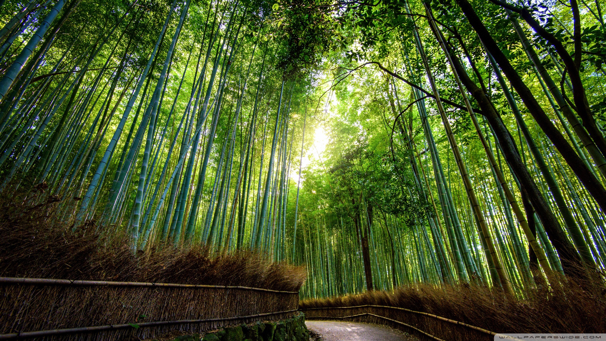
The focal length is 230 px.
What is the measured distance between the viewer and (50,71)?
4969mm

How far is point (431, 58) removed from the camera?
2.88m

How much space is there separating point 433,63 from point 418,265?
618cm

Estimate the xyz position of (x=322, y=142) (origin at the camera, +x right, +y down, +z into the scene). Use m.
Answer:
(0.77, -1.09, 9.02)

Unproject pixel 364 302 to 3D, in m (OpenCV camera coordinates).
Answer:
(1.63, 3.51, 6.13)

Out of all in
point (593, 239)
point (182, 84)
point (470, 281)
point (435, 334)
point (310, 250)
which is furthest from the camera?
point (310, 250)

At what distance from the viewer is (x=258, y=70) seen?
5242 mm

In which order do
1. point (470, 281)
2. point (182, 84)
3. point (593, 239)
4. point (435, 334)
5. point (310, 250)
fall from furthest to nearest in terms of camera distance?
1. point (310, 250)
2. point (182, 84)
3. point (593, 239)
4. point (435, 334)
5. point (470, 281)

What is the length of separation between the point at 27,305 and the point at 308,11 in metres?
2.79

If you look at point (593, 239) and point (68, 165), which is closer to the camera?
point (593, 239)

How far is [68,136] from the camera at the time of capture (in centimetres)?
412

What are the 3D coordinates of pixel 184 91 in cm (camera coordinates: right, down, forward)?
(-298, -200, 581)

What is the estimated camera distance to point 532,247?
133cm

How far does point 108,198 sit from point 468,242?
271 inches

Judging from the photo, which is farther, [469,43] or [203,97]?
[203,97]

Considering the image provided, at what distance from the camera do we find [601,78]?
3.66 m

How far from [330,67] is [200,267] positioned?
12.5 feet

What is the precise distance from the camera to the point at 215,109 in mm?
3764

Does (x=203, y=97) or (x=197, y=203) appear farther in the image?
(x=203, y=97)

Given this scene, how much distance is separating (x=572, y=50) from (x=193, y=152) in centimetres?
509

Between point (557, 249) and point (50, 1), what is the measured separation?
191 inches

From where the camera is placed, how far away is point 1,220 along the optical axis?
1.21 m

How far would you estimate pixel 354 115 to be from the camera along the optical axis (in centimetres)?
732
